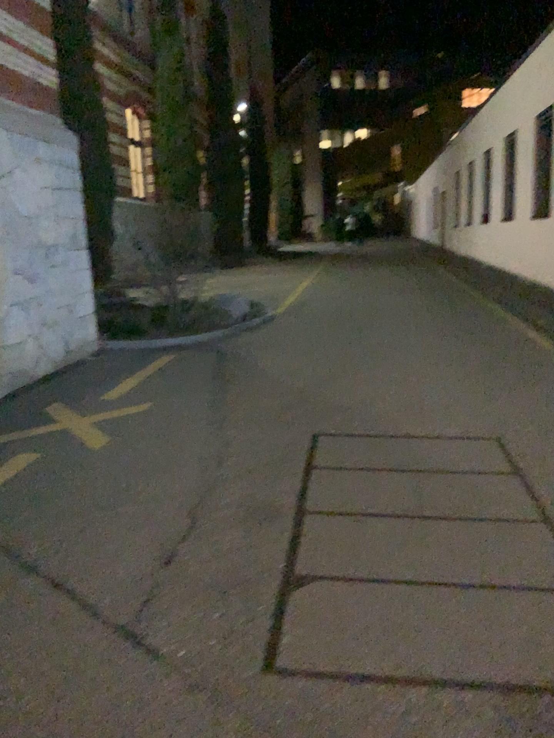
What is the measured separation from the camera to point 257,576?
2.47m

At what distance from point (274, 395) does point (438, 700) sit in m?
3.17

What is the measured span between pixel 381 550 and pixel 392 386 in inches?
93.9

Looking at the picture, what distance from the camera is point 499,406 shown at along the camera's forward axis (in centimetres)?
439

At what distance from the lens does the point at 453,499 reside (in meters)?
3.06

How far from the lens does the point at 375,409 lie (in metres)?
4.42

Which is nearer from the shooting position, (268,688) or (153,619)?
(268,688)

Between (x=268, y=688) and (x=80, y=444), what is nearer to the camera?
(x=268, y=688)

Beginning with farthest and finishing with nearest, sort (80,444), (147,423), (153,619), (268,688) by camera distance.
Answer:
(147,423)
(80,444)
(153,619)
(268,688)

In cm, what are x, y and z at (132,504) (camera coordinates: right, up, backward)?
(-72, -73, -312)

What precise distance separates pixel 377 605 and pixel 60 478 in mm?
1993

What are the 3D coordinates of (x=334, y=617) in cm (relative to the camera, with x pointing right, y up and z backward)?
(21, -92, -221)

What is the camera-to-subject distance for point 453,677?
1.91 meters

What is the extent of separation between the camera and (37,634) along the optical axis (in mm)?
2150

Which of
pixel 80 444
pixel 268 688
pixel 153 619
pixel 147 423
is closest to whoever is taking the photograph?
pixel 268 688

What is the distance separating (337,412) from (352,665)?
2.52 m

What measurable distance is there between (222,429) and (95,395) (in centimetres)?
137

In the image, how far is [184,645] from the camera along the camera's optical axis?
6.81 feet

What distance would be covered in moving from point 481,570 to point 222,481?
4.76ft

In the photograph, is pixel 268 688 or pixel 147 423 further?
pixel 147 423

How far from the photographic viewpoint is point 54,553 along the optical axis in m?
2.67

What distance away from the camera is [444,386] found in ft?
15.9

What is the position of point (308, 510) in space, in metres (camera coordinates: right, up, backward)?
(0.16, -0.73, -3.01)
